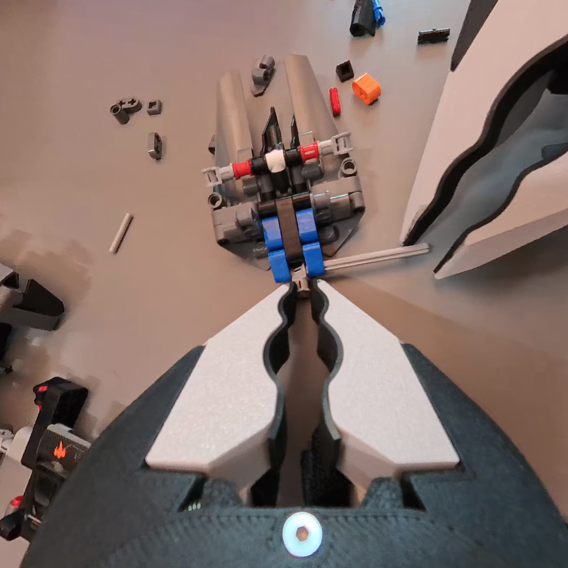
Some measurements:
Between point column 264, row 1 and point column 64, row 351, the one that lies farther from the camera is point column 264, row 1.
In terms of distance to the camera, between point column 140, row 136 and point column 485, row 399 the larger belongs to point column 140, row 136.
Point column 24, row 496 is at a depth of 0.132 metres.
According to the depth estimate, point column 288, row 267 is 0.147 metres from the camera.
